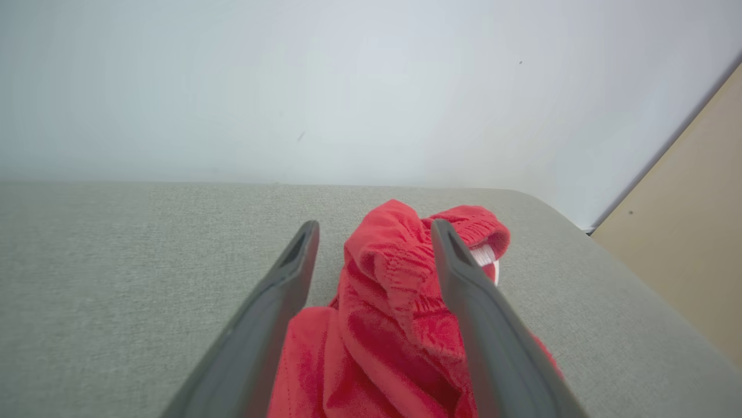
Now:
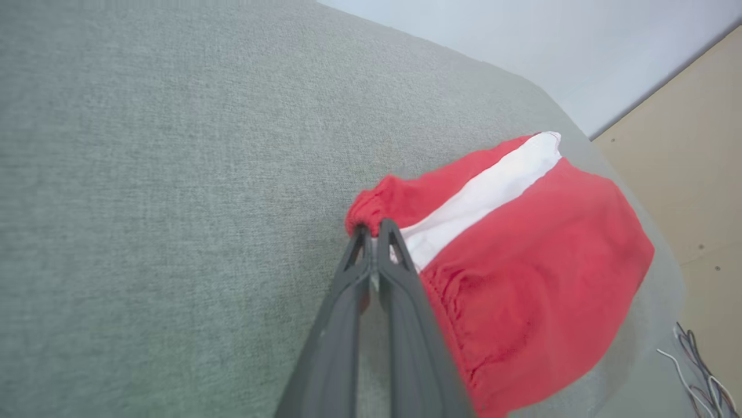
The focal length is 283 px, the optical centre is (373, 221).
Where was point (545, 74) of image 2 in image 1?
[536, 185]
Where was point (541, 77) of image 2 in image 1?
[532, 188]
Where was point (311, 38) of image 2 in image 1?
[240, 268]
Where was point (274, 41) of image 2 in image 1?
[182, 297]
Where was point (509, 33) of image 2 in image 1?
[489, 160]
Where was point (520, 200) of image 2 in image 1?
out of view
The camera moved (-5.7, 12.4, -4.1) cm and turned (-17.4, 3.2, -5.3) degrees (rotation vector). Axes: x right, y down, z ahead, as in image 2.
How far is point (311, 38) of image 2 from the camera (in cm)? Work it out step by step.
In image 1: (240, 268)
Lens distortion: small
Without the rotation = (240, 268) rotated by (17.4, -3.2, 5.3) degrees = (220, 168)
Disparity in y = 168 − 38 = 130 px
Pixels from centre = 168 − 221 = -53 px
Depth = (focal length × move down − pixels from centre × move ahead) / disparity = (283 × 12.4 − (-53) × (-4.1)) / 130 = (3509.2 − 217.3) / 130 = 3291.9 / 130 = 25.3 cm
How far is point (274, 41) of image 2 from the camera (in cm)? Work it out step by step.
In image 1: (182, 297)
Lens distortion: small
Without the rotation = (182, 297) rotated by (17.4, -3.2, 5.3) degrees = (161, 192)
Disparity in y = 192 − 41 = 151 px
Pixels from centre = 192 − 221 = -29 px
Depth = (focal length × move down − pixels from centre × move ahead) / disparity = (283 × 12.4 − (-29) × (-4.1)) / 151 = (3509.2 − 118.9) / 151 = 3390.3 / 151 = 22.5 cm
